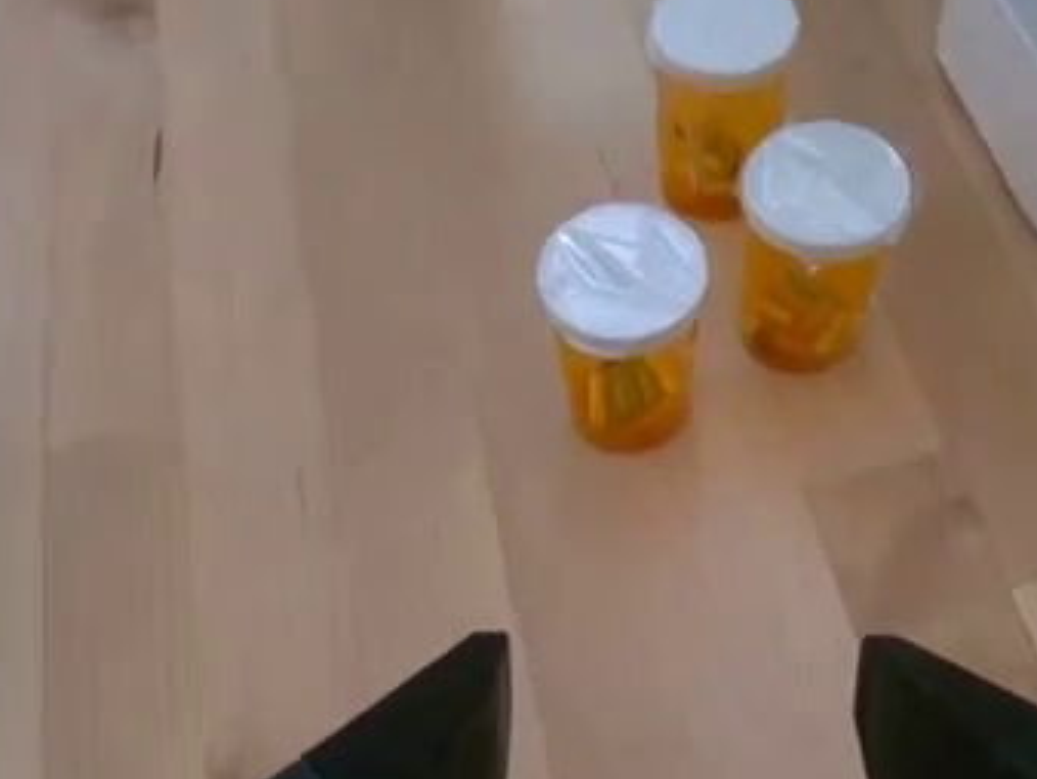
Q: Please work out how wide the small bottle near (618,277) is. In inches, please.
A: 1.4 inches
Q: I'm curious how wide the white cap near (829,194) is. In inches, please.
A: 1.8 inches
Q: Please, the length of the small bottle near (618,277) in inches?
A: 2.8 inches
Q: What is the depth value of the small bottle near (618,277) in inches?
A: 10.1 inches
